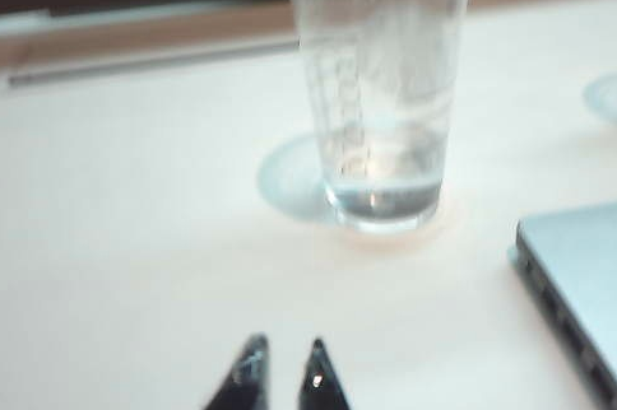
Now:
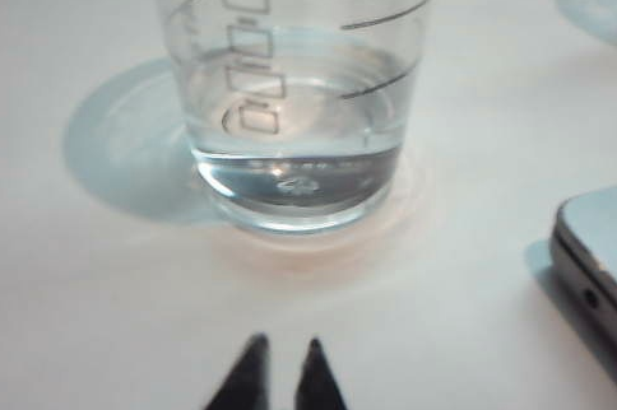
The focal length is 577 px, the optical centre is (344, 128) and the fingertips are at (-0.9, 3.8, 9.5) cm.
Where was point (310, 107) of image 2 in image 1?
[385, 161]
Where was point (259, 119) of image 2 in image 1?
[358, 168]
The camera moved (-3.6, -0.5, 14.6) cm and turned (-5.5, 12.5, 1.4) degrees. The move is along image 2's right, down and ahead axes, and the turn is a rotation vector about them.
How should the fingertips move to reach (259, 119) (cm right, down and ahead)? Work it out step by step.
Match in image 1: (358, 168)
Lens distortion: small
Corrected for the turn = (358, 168) rotated by (5.5, -12.5, -1.4) degrees = (231, 114)
Disparity in x = 231 - 259 = -28 px
Pixels from centre = 231 - 344 = -113 px
Depth = (focal length * move right - pixels from centre * move ahead) / disparity = (577 * (-3.6) - (-113) * 14.6) / (-28) = (-2077.2 - (-1649.8)) / (-28) = -427.4 / (-28) = 15.3 cm
Right of the camera = (x - centre x) * depth / focal length = (259 - 344) * 15.3 / 577 = -2.3 cm
Down from the camera = (y - centre y) * depth / focal length = (119 - 128) * 15.3 / 577 = -0.2 cm
From the fingertips = (right, down, depth) - fingertips = (-2.3, -0.2, 15.3) - (-0.9, 3.8, 9.5) = (-1.4, -4.0, 5.8) cm
Between the fingers? no
